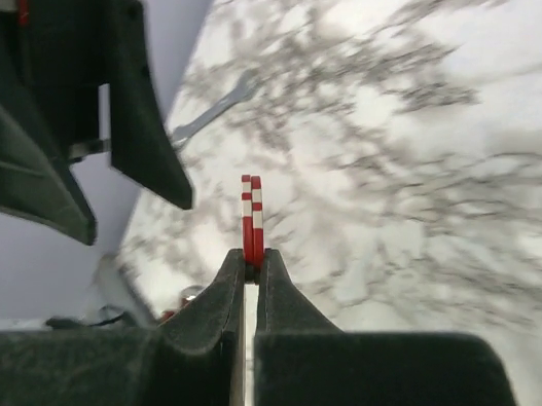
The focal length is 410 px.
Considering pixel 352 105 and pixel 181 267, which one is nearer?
pixel 352 105

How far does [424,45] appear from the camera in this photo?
0.35 meters

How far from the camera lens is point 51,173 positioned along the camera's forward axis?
0.571 feet

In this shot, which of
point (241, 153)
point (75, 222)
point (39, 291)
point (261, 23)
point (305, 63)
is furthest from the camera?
point (39, 291)

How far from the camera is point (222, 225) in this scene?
1.719 ft

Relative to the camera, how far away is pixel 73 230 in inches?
7.04

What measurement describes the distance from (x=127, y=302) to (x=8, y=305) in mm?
257

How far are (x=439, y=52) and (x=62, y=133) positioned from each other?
0.30 m

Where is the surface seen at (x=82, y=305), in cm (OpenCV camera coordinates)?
(-38.7, 21.2, 82.7)

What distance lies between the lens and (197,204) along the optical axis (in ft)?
1.92

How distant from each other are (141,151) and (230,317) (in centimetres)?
15.2

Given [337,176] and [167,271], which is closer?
[337,176]

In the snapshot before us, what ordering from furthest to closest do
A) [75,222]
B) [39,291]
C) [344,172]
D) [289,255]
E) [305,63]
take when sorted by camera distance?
[39,291]
[305,63]
[289,255]
[344,172]
[75,222]

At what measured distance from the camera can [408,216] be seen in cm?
32.6

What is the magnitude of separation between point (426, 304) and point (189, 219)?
0.38m

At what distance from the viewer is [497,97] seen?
29.4 centimetres

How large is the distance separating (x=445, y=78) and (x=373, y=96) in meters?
0.07

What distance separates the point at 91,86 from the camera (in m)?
0.23

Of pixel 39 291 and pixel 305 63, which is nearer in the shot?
pixel 305 63

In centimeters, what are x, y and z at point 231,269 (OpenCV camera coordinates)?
(-1.2, 2.0, 12.0)

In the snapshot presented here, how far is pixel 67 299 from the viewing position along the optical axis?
80.6 cm

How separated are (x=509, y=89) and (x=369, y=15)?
18.2 centimetres

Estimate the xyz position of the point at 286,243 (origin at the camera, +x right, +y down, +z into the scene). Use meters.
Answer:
(0.016, 0.042, 0.426)
